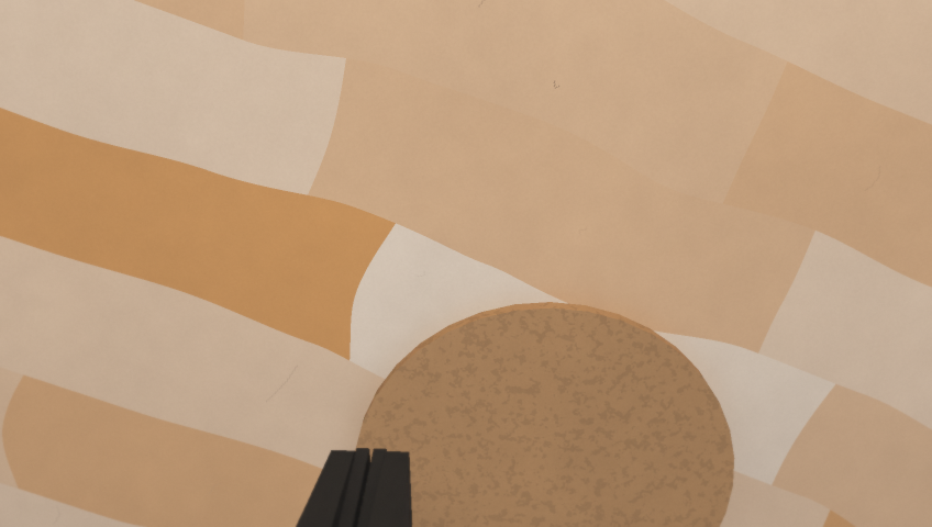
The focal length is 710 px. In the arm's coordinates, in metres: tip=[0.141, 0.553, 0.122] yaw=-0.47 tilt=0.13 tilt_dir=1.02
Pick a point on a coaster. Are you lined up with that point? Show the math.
Coaster: pixel (554, 424)
Going straight down, the gripper lands at: (405, 339)
Offset right in the picture ≈ 0.038 m
Offset up in the picture ≈ -0.022 m
Picture right, in the arm's axes = (cos(yaw), sin(yaw)) = (cos(-0.47), sin(-0.47)) = (0.892, -0.453)
Picture up, in the arm's axes = (-sin(yaw), cos(yaw)) = (0.453, 0.892)
Move = offset right * picture right + offset up * picture up = 0.038 * (0.892, -0.453) + (-0.022) * (0.453, 0.892) = (0.024, -0.037) m
Target = tip + move = (0.141, 0.553) + (0.024, -0.037) = (0.165, 0.516) m
Distance to move = sqrt(0.024^2 + (-0.037)^2) = 0.044 m
Lined up (within 0.02 m)? 0.044 >= 0.02, so no
